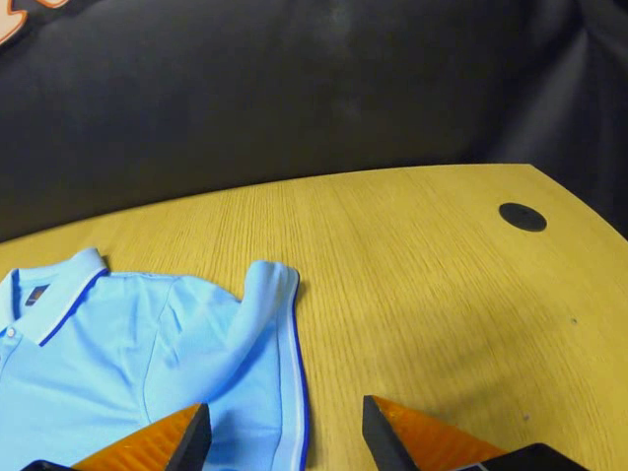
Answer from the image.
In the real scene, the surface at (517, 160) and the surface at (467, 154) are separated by 11.3 cm, point to point.
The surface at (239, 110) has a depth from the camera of 31.7 cm.
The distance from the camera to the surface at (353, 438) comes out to 13.1 cm.
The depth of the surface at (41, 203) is 32.8 cm.
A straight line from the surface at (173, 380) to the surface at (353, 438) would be 11.4 cm long.
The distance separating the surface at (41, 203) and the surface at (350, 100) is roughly 44.7 cm.
